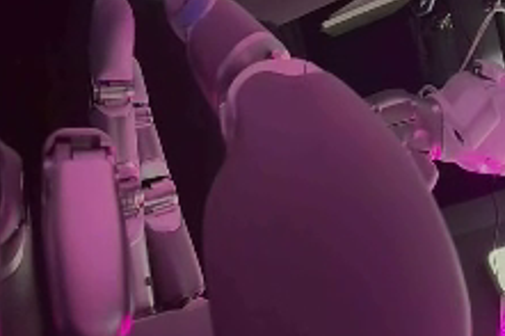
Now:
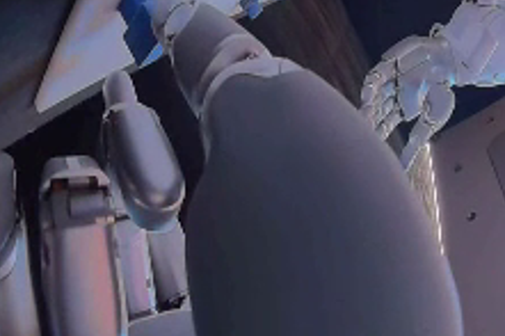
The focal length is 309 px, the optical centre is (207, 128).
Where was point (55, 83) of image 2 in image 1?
out of view
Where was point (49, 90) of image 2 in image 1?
out of view
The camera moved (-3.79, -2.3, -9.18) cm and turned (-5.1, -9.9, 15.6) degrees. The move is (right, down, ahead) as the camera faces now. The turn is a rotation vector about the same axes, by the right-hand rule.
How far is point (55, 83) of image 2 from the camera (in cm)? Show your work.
In image 1: out of view, so can't triangulate
Estimated depth ≈ 14.1 cm
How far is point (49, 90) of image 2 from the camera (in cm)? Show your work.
In image 1: out of view, so can't triangulate
Estimated depth ≈ 14.1 cm
